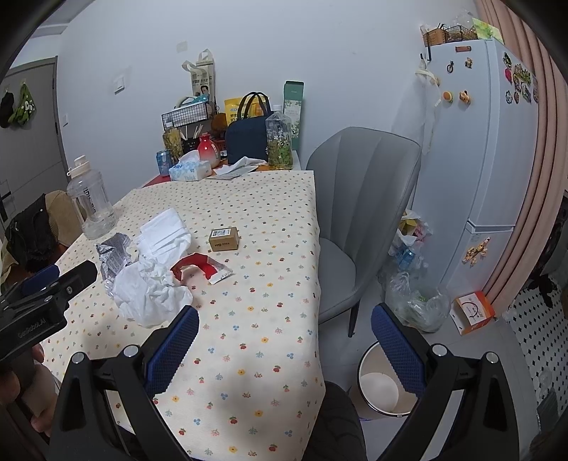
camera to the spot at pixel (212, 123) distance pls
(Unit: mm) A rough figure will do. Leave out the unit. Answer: 940
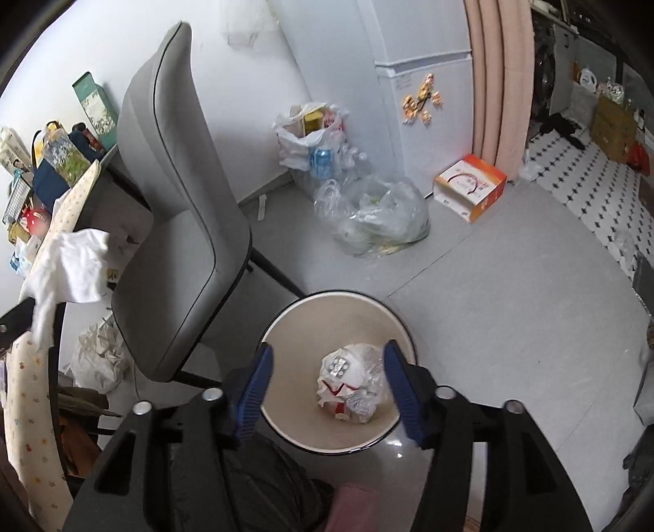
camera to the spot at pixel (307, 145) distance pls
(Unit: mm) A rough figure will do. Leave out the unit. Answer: 749
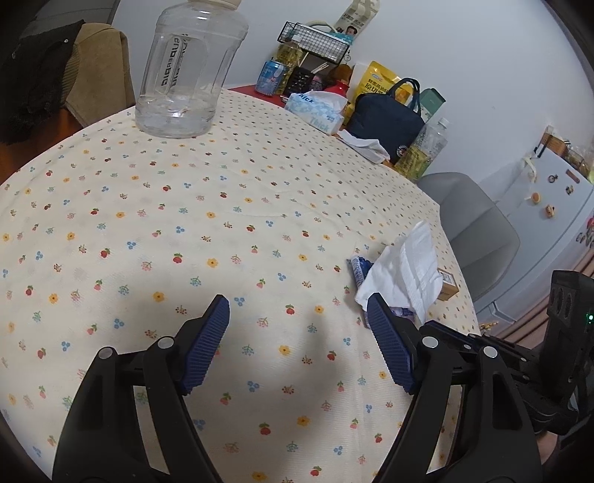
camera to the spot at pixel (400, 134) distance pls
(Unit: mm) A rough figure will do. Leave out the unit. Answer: 604
